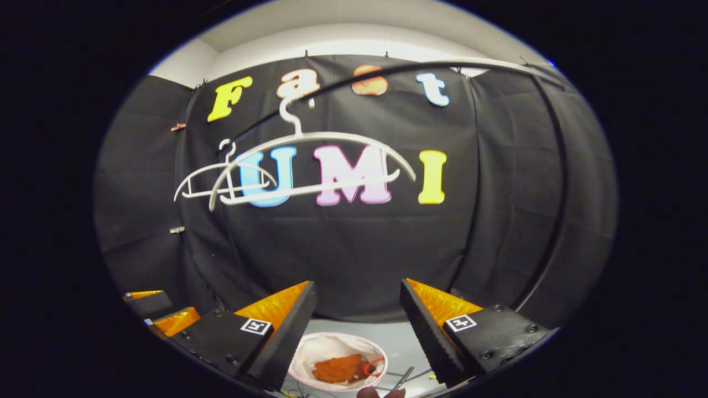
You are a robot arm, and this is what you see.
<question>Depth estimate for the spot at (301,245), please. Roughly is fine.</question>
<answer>87 cm.</answer>
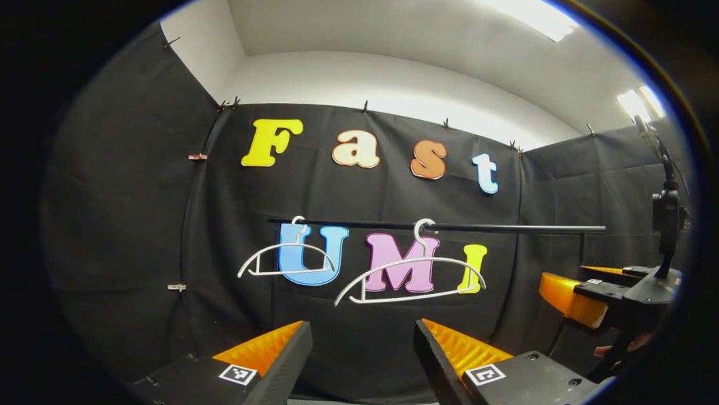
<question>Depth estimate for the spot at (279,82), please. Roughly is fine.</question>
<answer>129 cm.</answer>
